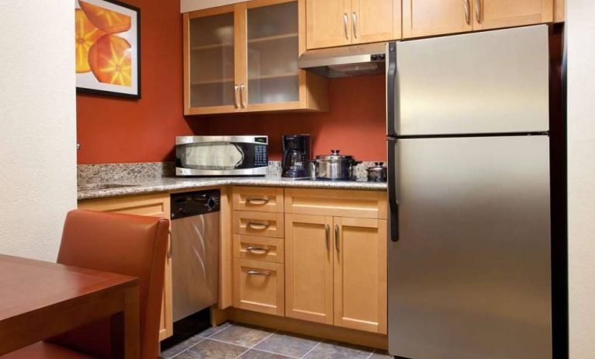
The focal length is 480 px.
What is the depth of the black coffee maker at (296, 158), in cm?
318.2
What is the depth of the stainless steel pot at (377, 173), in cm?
275.0
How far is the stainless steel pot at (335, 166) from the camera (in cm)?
291.4
